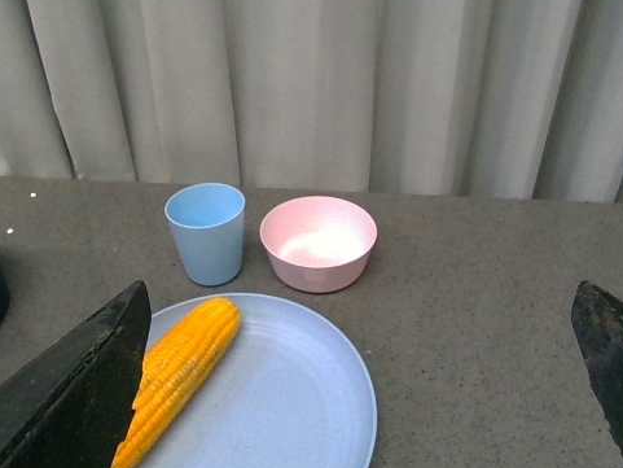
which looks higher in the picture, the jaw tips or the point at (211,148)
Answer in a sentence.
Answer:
The point at (211,148) is higher in the picture.
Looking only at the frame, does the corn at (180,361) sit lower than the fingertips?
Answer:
Yes.
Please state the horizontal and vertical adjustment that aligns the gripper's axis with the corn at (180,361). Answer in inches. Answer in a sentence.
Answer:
It's 4.1 in left and 9.5 in down in the gripper's frame.
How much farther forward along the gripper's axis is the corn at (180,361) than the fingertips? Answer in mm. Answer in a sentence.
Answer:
Projected onto the approach axis, the distance from the fingertips to the corn at (180,361) comes to 190 mm.
